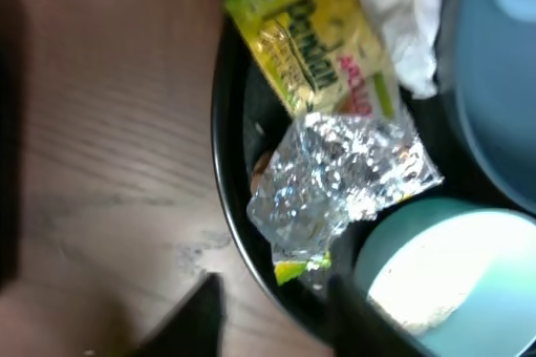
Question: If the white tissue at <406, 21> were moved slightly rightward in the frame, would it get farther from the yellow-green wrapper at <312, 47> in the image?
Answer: Yes.

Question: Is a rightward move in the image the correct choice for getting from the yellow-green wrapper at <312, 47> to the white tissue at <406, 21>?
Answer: Yes.

